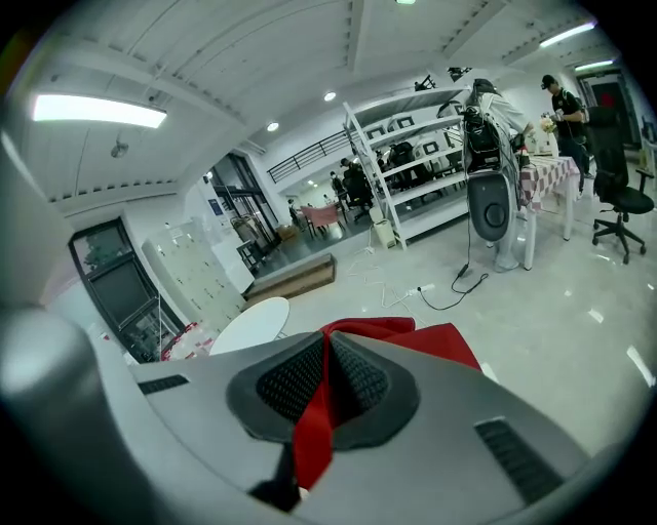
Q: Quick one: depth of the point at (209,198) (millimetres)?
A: 3000 millimetres
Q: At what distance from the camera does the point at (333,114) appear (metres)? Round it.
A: 4.93 metres
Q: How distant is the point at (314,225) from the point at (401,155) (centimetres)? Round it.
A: 202 centimetres
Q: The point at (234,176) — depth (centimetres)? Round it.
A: 478 centimetres
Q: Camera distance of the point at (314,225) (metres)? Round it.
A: 3.10 metres
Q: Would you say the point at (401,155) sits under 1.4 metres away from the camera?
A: no
